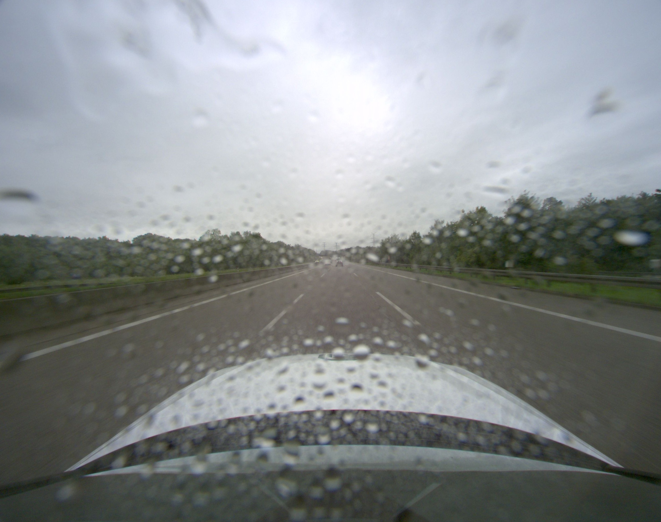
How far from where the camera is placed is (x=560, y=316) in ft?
20.3

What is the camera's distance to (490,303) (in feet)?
27.0

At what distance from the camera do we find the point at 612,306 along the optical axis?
7.33 meters

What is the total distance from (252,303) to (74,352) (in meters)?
5.18

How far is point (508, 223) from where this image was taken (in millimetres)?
22762

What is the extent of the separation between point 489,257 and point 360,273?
12536 millimetres

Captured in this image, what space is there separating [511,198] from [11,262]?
222 ft

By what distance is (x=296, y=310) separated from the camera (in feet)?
25.6

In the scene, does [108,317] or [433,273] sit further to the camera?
[433,273]

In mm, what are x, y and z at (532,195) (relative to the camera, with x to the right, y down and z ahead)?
(17214, -5495, 21539)

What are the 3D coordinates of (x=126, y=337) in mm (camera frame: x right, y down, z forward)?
(-4470, 1639, 5286)

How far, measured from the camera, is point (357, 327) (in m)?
5.58

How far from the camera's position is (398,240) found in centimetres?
6426

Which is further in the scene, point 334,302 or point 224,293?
point 224,293

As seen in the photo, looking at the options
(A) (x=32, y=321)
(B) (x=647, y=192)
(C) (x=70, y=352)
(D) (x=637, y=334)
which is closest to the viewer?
(C) (x=70, y=352)

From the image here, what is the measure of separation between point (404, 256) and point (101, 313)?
50.7m

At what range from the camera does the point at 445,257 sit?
29342 mm

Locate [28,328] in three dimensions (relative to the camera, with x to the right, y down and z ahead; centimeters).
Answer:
(-720, 161, 581)

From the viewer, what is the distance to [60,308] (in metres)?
6.63

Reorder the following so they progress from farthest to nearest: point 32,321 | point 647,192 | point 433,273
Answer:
point 647,192 > point 433,273 > point 32,321

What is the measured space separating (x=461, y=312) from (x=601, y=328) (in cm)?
269

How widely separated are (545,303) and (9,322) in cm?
1446

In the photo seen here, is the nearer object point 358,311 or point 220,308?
point 358,311
